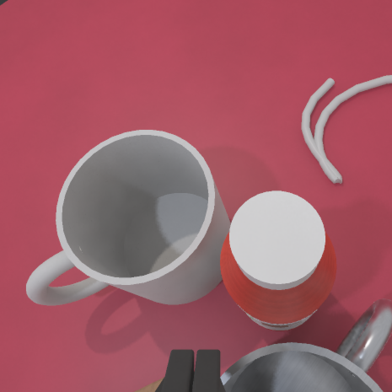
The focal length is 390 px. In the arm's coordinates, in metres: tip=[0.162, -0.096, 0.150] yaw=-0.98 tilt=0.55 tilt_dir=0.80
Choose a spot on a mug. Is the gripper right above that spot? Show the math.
Mug: pixel (314, 375)
Spot straight below the gripper: (231, 358)
Gap right in the image ≈ 0.046 m
Gap up in the image ≈ -0.008 m
Image right, in the arm's axes = (cos(yaw), sin(yaw)) = (cos(-0.98), sin(-0.98)) = (0.557, -0.830)
Image up, in the arm's axes = (-sin(yaw), cos(yaw)) = (0.830, 0.557)
Move = gap right × image right + gap up × image up = 0.046 × (0.557, -0.830) + (-0.008) × (0.830, 0.557) = (0.019, -0.043) m
Goal = tip + move = (0.162, -0.096) + (0.019, -0.043) = (0.181, -0.139) m
Distance to move = √(0.019² + (-0.043)²) = 0.047 m
Lined up (within 0.02 m)? 0.047 ≥ 0.02, so no
